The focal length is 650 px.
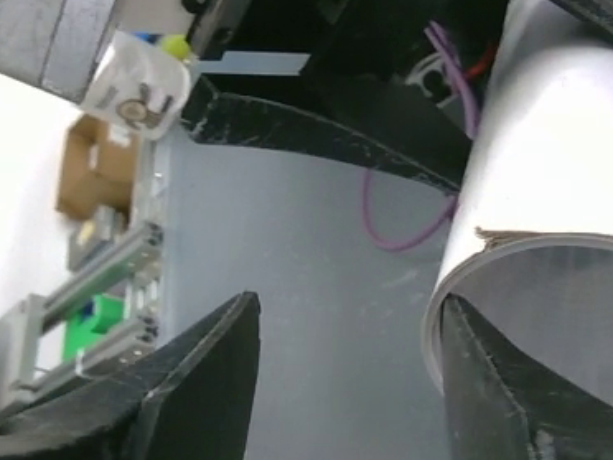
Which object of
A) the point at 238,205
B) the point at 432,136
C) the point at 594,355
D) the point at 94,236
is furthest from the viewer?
the point at 94,236

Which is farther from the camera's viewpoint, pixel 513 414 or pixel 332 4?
pixel 332 4

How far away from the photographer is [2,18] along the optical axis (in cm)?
14.0

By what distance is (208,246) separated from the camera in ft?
2.28

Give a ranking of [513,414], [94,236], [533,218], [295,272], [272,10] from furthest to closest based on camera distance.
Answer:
[94,236], [295,272], [272,10], [533,218], [513,414]

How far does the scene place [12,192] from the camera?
8.149 ft

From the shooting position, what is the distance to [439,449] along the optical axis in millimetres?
403

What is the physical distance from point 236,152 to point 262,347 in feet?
0.78

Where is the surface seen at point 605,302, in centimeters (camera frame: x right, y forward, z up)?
(7.3, 15.1, -1.8)

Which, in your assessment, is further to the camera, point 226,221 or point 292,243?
point 226,221

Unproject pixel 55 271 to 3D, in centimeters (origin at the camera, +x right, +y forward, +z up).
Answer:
(-93.3, 251.8, -15.4)

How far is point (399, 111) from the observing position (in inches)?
9.25

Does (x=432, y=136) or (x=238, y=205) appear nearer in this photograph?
(x=432, y=136)

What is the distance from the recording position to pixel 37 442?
0.223ft

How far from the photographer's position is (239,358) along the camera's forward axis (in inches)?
5.06

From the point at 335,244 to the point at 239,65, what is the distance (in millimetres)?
337

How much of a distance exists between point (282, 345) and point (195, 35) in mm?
389

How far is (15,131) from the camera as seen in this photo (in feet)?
8.30

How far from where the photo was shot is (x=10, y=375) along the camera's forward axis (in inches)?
32.43

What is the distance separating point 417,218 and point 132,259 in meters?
0.41

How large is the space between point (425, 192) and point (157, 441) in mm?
420

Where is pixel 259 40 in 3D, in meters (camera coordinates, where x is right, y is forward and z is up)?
(-0.015, 0.210, 0.061)

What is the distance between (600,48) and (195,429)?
154 millimetres
